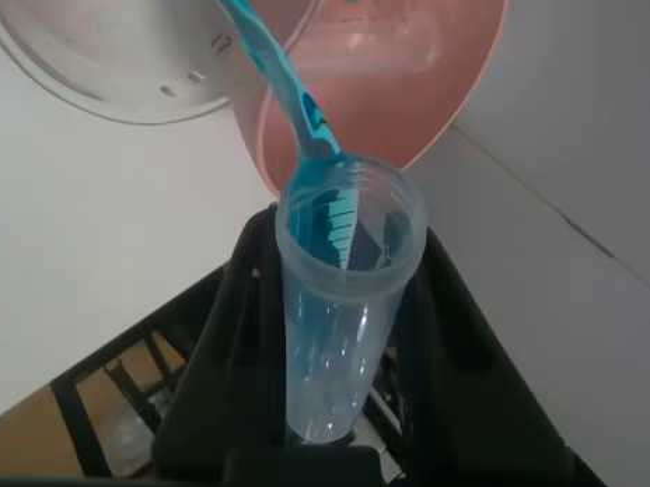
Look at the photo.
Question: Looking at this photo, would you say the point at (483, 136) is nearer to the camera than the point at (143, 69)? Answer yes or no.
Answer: No

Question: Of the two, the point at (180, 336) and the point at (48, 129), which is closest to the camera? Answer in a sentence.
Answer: The point at (48, 129) is nearer the lens.

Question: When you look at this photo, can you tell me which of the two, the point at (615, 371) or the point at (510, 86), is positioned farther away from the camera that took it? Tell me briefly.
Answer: Looks like the point at (615, 371).

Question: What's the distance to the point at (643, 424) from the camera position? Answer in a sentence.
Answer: The point at (643, 424) sits about 15.8 in away.

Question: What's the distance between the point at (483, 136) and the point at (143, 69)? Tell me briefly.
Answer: roughly 11.8 in

